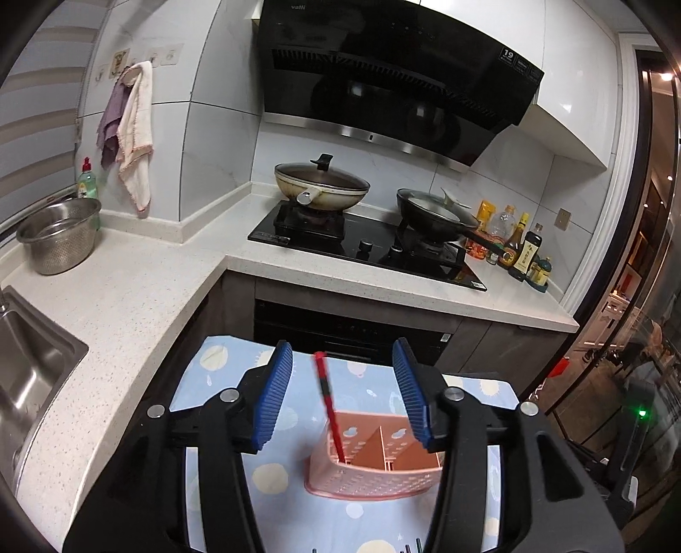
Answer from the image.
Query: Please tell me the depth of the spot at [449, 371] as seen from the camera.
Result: 83.3 cm
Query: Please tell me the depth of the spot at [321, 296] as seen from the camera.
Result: 65.9 cm
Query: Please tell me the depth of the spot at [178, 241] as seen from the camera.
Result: 56.9 cm
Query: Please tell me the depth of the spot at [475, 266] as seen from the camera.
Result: 95.8 cm
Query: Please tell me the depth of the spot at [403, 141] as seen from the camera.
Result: 92.4 cm
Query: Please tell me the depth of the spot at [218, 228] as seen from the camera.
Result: 70.5 cm
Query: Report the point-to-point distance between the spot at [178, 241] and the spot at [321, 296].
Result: 39.7 cm
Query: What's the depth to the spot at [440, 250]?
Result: 90.0 cm
